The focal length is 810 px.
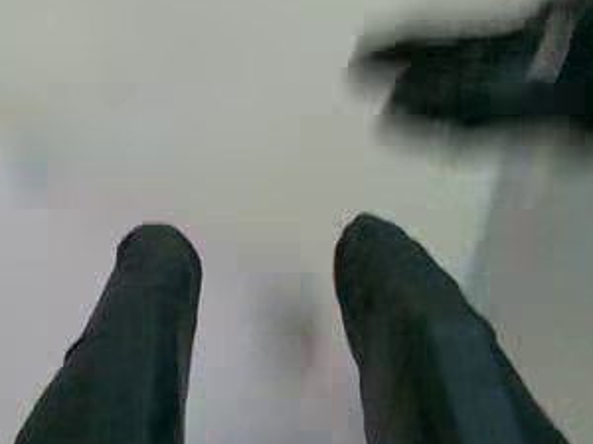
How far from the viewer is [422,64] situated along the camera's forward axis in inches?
11.46

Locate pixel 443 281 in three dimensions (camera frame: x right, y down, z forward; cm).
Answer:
(1.5, 0.6, 9.0)

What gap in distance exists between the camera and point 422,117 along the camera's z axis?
0.937ft

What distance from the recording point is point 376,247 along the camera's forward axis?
100 mm

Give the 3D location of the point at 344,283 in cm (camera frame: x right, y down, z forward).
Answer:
(0.6, 0.8, 10.4)

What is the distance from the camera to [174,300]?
0.273 ft

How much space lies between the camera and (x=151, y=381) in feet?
0.23

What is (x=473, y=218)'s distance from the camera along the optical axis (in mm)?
493

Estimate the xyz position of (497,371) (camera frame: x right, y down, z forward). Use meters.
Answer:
(0.017, 0.013, 0.073)

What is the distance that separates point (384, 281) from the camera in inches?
3.57

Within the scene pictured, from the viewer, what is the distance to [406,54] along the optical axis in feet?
0.98

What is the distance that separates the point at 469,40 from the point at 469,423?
9.31 inches

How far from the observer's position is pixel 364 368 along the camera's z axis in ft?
0.29
